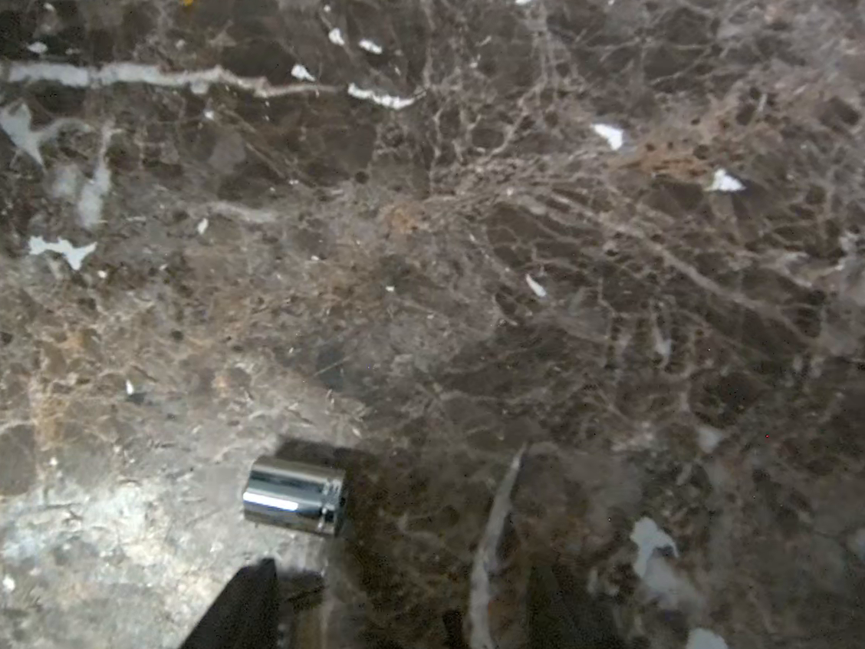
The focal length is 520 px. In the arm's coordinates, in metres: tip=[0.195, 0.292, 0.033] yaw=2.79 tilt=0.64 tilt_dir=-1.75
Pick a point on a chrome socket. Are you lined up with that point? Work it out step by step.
Chrome socket: pixel (296, 497)
Going straight down, the gripper lands at: (411, 544)
Error right in the image ≈ -0.023 m
Error up in the image ≈ 0.012 m
Image right, in the arm's axes = (cos(yaw), sin(yaw)) = (cos(2.79), sin(2.79)) = (-0.939, 0.344)
Image up, in the arm's axes = (-sin(yaw), cos(yaw)) = (-0.344, -0.939)
Move = error right * image right + error up * image up = -0.023 * (-0.939, 0.344) + 0.012 * (-0.344, -0.939) = (0.017, -0.019) m
New position = tip + move = (0.195, 0.292) + (0.017, -0.019) = (0.212, 0.273) m
Length of the move = sqrt(0.017^2 + (-0.019)^2) = 0.025 m
Lined up (within 0.02 m)? 0.025 >= 0.02, so no
